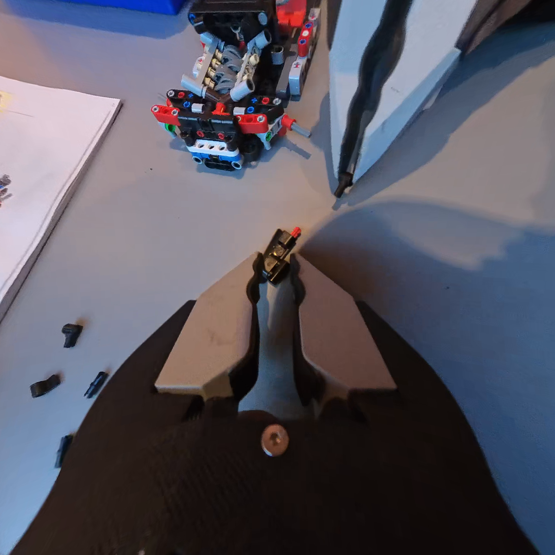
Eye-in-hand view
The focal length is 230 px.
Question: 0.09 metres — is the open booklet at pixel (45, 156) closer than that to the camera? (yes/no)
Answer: No.

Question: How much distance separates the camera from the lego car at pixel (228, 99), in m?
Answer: 0.156 metres.

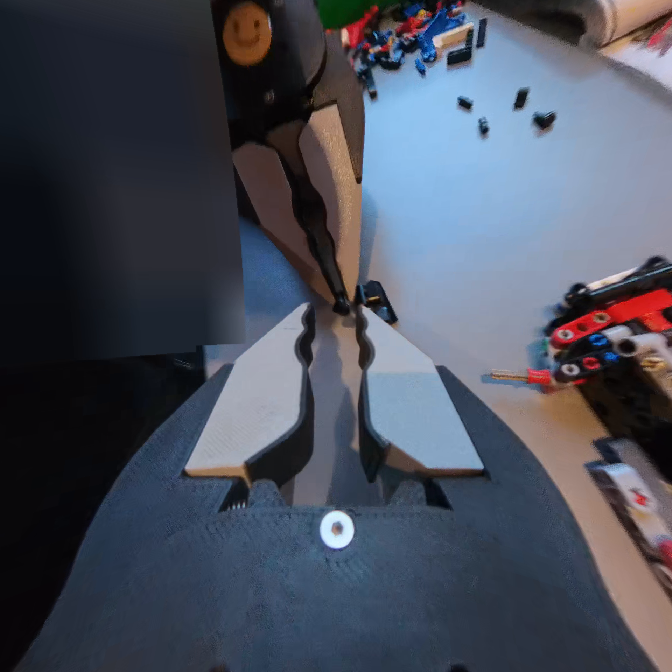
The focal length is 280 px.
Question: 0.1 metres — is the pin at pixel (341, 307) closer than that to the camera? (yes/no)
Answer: No.

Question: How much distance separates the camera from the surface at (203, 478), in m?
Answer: 0.062 metres.

